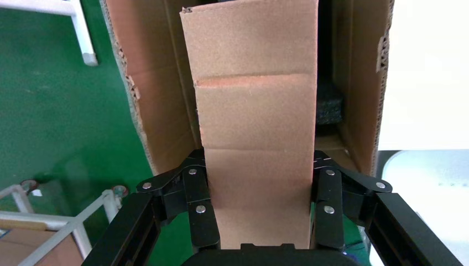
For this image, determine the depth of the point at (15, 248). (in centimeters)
102.5
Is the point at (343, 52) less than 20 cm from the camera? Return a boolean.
false
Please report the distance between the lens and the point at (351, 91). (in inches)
14.6
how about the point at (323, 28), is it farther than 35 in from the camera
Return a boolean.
false
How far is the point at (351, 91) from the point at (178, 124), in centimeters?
29.4
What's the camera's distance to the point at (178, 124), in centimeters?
43.6
